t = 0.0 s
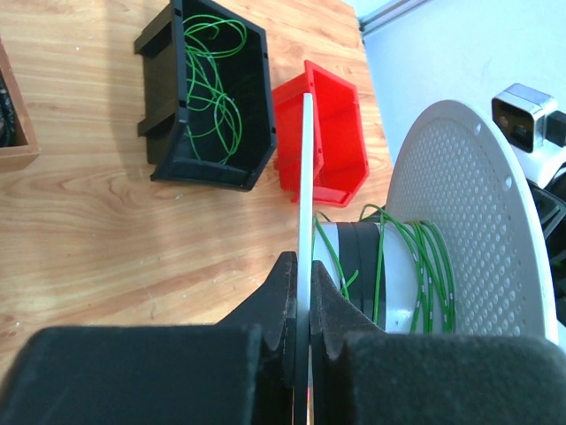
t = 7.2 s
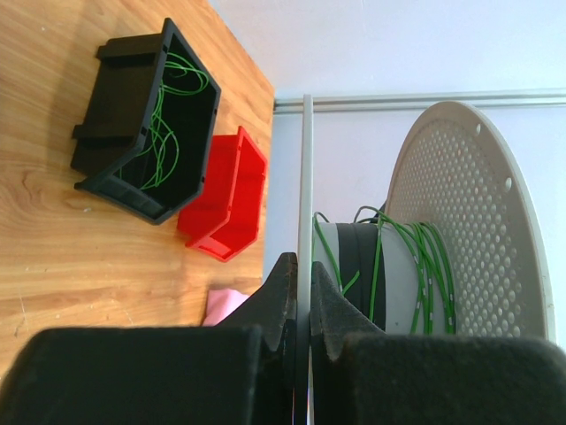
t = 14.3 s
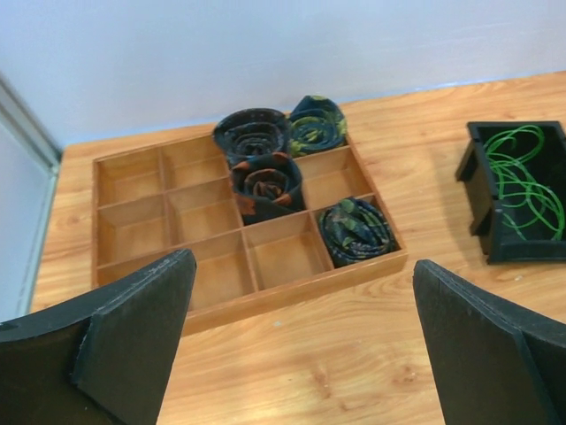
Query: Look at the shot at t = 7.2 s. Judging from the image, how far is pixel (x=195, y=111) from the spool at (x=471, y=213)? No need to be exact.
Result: 16 inches
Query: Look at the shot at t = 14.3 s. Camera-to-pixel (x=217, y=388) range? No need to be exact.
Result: 16 inches
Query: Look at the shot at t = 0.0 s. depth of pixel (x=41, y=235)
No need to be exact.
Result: 12 inches
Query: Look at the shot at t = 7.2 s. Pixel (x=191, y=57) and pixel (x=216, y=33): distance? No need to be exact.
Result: 10 inches
